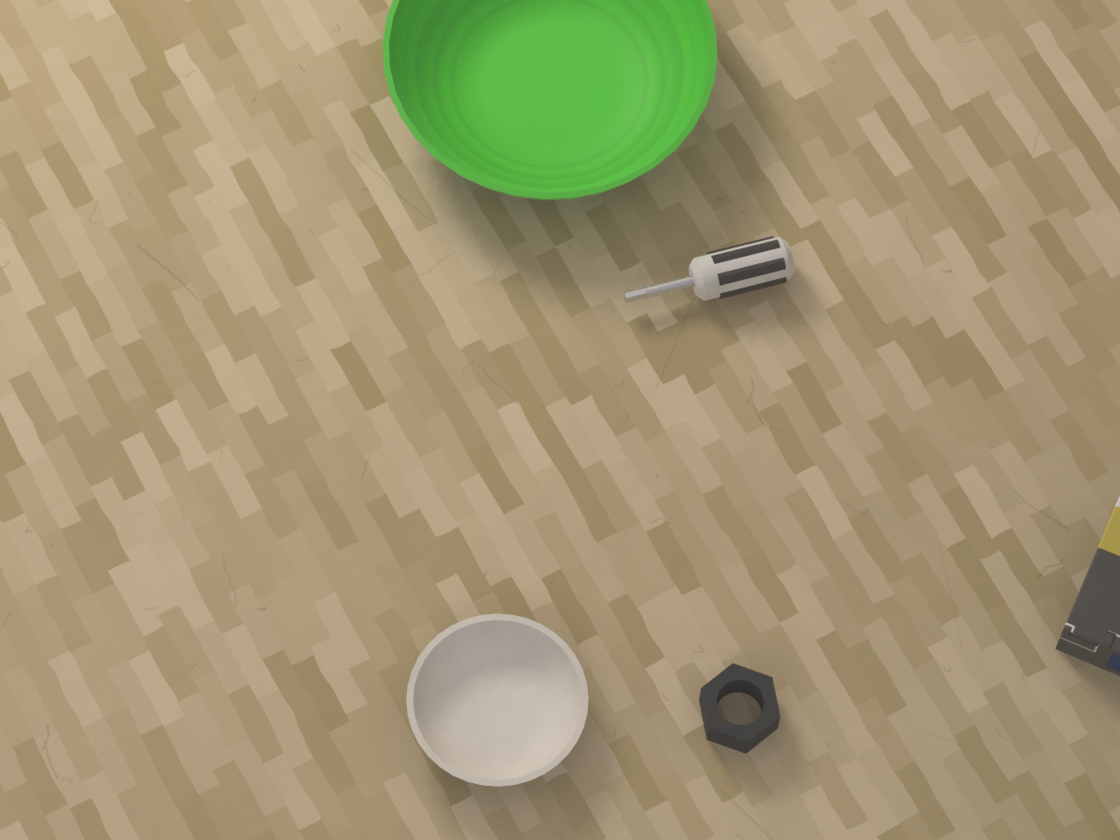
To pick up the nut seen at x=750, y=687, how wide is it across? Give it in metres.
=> 0.04 metres.
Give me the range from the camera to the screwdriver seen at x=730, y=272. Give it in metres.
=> 1.70 metres.
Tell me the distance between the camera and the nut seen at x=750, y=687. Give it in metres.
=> 1.63 metres.
